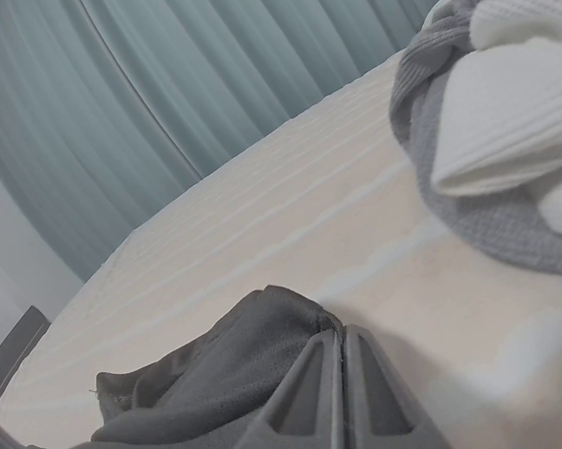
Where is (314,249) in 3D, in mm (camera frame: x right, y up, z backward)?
(22, -17, -184)

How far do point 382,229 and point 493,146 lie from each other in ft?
0.308

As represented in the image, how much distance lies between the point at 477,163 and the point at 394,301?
68mm

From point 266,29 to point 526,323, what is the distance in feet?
4.330

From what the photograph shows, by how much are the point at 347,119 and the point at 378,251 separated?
13.40 inches

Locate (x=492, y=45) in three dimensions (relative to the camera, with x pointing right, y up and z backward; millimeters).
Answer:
(82, 71, -72)

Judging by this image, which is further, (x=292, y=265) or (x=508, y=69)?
(x=292, y=265)

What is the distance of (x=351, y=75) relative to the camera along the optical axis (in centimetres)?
108.9

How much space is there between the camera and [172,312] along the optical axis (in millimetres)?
251

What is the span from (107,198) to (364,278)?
1918 millimetres

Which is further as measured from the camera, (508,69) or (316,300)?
(316,300)

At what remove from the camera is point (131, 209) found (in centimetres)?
164.8

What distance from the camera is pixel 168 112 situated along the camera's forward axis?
1.282 meters

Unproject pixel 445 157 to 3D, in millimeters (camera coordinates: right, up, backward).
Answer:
(53, 21, -75)

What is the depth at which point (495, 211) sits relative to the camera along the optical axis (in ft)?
0.248

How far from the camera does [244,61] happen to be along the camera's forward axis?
1110mm

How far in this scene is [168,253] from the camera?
1.447ft

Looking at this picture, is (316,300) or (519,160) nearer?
(519,160)

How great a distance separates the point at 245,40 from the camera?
1058 mm

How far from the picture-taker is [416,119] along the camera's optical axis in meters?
0.145

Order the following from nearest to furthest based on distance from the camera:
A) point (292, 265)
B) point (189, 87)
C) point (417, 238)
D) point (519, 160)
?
point (519, 160), point (417, 238), point (292, 265), point (189, 87)

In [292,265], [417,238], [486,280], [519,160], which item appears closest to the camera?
[519,160]

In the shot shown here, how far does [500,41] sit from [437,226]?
9.0cm
